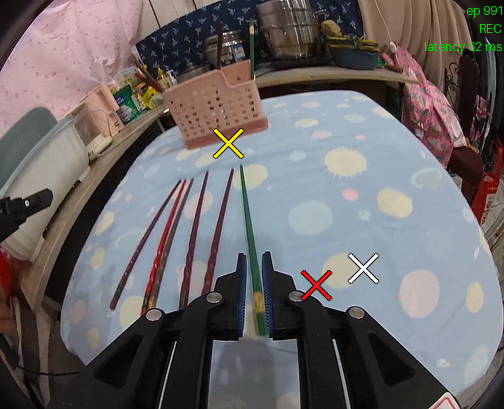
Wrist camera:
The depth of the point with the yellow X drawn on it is 14.2 inches.
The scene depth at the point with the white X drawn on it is 5.9 inches.
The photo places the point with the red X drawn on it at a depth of 6.1 inches.
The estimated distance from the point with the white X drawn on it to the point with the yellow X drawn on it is 12.4 inches.
